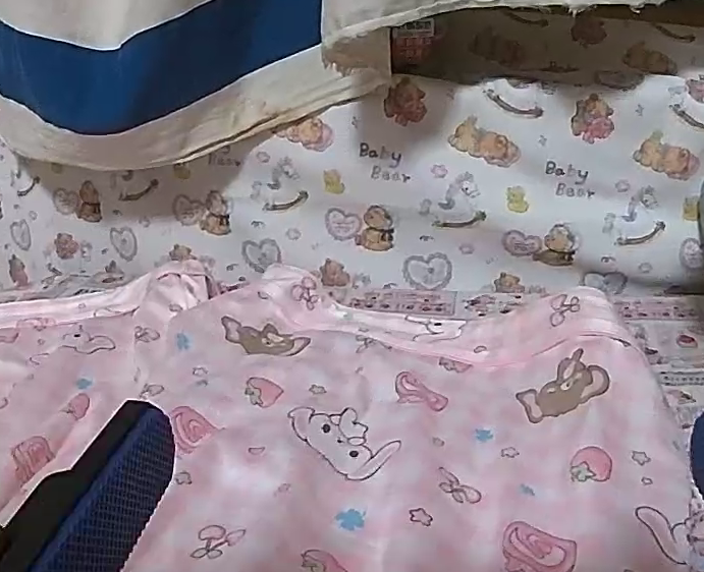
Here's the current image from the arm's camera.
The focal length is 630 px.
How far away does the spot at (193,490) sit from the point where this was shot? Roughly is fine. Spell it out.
Two hundred thirty-three millimetres
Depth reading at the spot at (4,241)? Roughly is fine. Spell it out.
Five hundred fifty-two millimetres
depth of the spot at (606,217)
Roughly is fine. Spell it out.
Four hundred nine millimetres
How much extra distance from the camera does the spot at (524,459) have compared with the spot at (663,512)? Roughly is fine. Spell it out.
Forty-eight millimetres
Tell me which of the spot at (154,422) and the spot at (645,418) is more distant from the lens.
The spot at (645,418)
